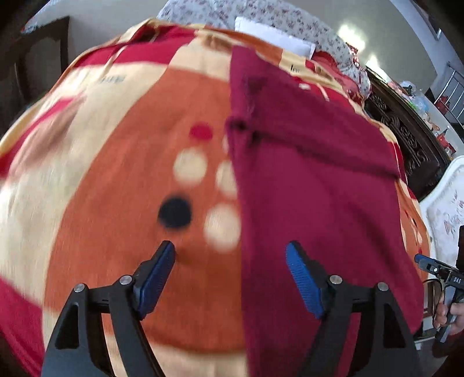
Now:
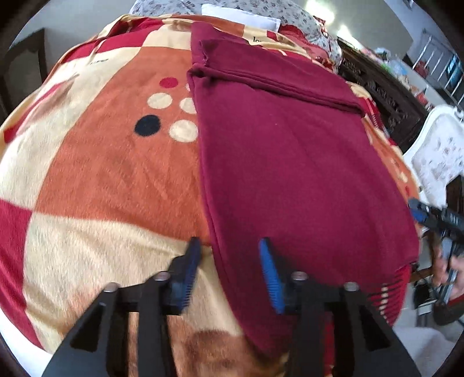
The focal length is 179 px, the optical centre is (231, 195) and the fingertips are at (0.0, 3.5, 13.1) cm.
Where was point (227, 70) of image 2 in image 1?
[274, 125]
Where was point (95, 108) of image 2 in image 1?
[102, 169]
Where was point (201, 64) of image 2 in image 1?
[245, 113]
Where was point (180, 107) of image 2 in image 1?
[217, 180]
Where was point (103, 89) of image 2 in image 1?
[113, 134]
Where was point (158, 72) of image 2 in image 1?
[188, 112]
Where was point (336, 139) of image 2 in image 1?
[371, 221]
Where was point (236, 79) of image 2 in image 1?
[283, 139]
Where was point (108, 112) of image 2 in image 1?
[120, 180]
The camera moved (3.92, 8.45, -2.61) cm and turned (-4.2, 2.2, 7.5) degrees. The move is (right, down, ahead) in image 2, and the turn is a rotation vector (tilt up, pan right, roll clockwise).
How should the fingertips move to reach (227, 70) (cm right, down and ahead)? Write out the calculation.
Match in image 1: (274, 125)
Lens distortion: too large to triangulate
Estimated depth ≈ 22.6 cm
Right of the camera ≈ -0.6 cm
Down from the camera ≈ -19.4 cm
Offset = (right, down, depth) − fingertips = (-0.6, -19.4, 22.6) − (0.0, 3.5, 13.1) = (-0.6, -22.9, 9.5) cm
Between the fingers? no
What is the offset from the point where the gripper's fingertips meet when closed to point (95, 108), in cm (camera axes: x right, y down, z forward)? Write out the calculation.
Match in image 1: (102, 169)
Lens distortion: too large to triangulate
Estimated depth ≈ 14.6 cm
Right of the camera ≈ -15.9 cm
Down from the camera ≈ -10.2 cm
Offset = (right, down, depth) − fingertips = (-15.9, -10.2, 14.6) − (0.0, 3.5, 13.1) = (-15.9, -13.7, 1.5) cm
Between the fingers? no
